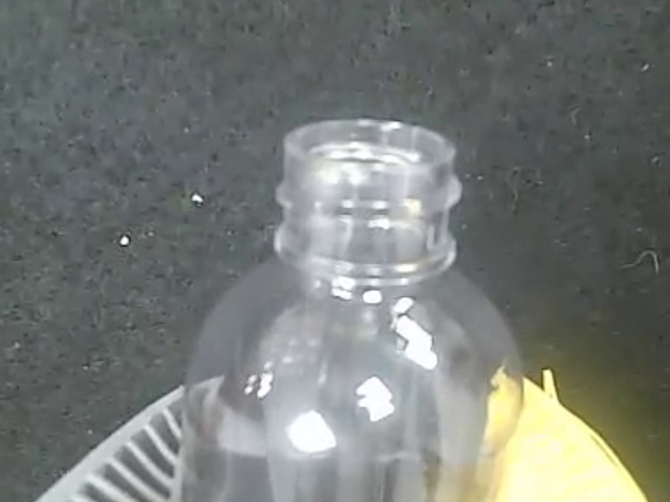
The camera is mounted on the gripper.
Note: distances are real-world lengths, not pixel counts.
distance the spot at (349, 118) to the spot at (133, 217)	0.042 metres
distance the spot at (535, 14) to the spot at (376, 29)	0.026 metres
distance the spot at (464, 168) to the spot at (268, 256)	0.038 metres
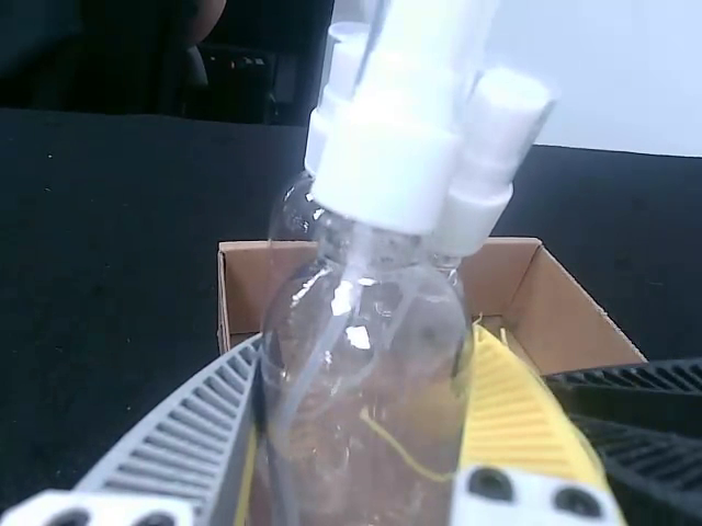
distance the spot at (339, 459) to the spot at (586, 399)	0.073 metres
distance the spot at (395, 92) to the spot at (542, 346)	0.206 metres
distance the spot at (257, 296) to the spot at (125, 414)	0.072 metres
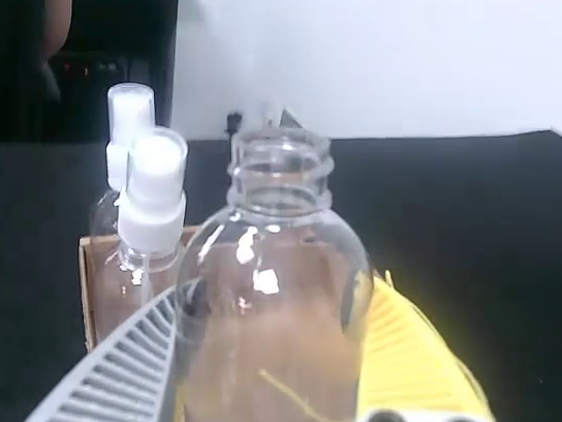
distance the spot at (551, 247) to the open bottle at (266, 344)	0.452 metres
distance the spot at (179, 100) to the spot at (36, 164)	0.813 metres
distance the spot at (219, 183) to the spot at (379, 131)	0.641 metres
